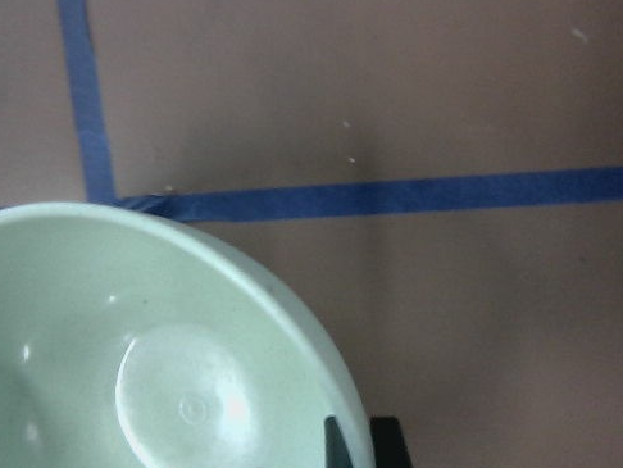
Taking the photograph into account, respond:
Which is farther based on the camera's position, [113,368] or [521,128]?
[113,368]

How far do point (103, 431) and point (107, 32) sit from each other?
0.135 meters

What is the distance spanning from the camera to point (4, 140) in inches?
8.17

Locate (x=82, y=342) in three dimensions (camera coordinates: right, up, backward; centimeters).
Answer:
(-7.6, -3.6, -19.7)

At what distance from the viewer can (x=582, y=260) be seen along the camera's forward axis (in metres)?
0.184

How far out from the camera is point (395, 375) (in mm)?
198

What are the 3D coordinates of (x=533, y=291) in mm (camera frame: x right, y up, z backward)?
(71, -18, -187)

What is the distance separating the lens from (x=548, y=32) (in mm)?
177

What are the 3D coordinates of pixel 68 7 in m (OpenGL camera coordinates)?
(-0.080, 0.075, -0.197)

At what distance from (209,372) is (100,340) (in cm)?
3.8

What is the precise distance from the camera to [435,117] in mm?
183

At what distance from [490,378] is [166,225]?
0.118 m

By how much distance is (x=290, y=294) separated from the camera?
0.505 ft

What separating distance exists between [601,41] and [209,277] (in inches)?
5.33

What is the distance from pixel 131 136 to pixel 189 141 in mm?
21

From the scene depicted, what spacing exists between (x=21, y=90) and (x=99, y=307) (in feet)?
0.262

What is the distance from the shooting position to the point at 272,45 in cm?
18.6

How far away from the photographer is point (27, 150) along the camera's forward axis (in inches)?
8.13

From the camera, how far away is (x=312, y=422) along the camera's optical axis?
17.5 centimetres

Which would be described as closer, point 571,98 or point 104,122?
point 571,98
